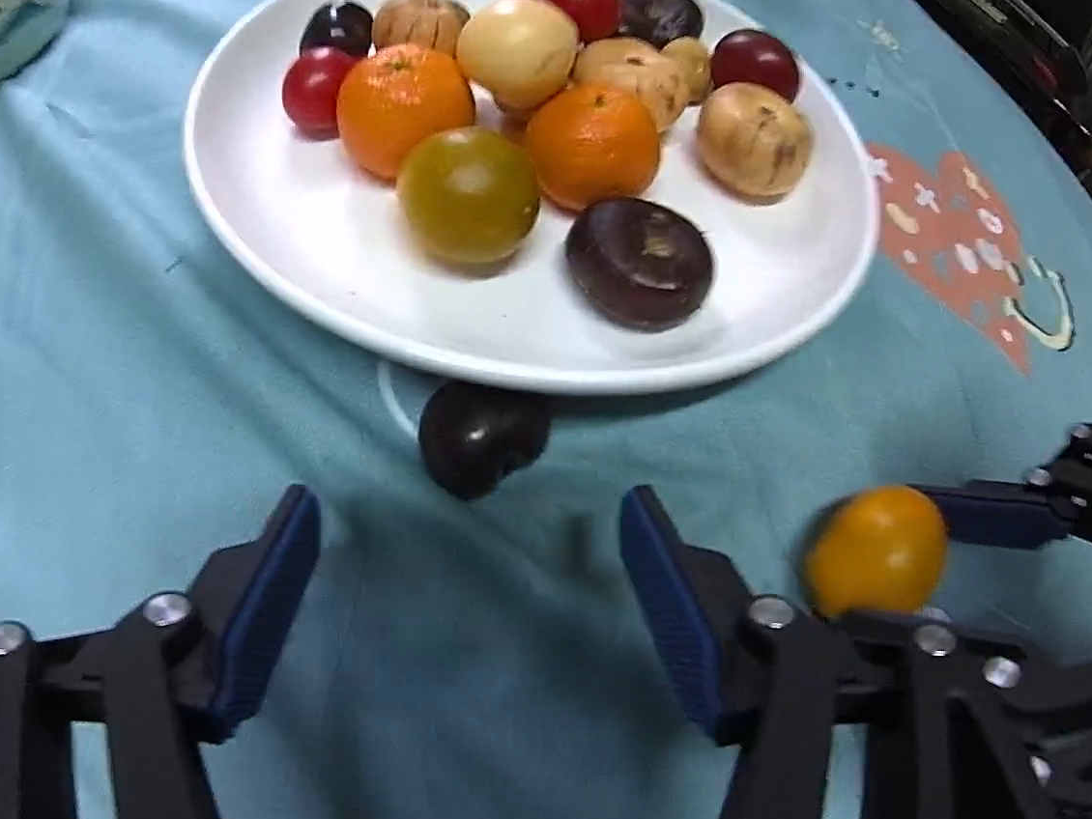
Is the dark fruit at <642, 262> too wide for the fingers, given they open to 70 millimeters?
no
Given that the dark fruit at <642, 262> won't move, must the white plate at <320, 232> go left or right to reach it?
right
